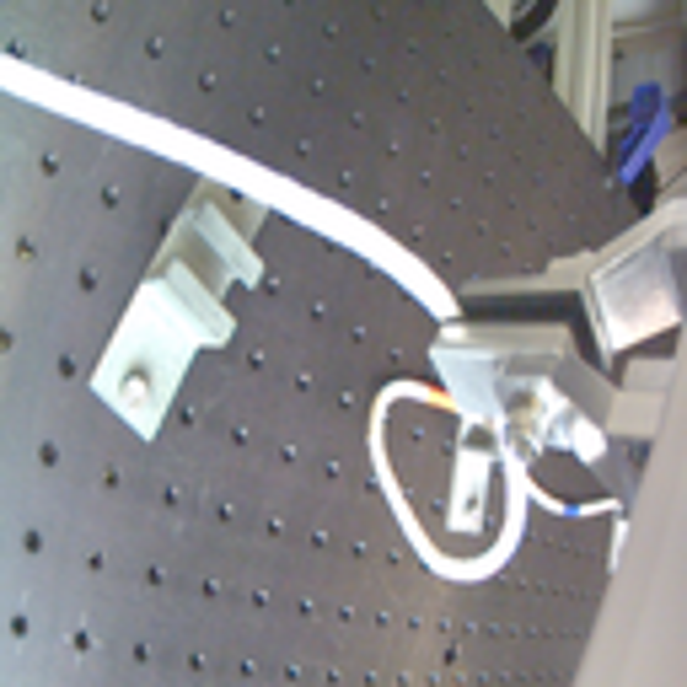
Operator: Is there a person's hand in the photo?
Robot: No, there is no hand in view.
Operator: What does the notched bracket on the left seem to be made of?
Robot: It seems to be made of metal.
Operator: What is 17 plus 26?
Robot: 17 plus 26 is 43.
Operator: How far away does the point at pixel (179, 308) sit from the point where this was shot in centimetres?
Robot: approximately 19.2 centimetres
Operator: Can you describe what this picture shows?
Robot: A dark board covered in rows of small holes has a pale notched bracket on it, with white cables running to a metal assembly on the right.
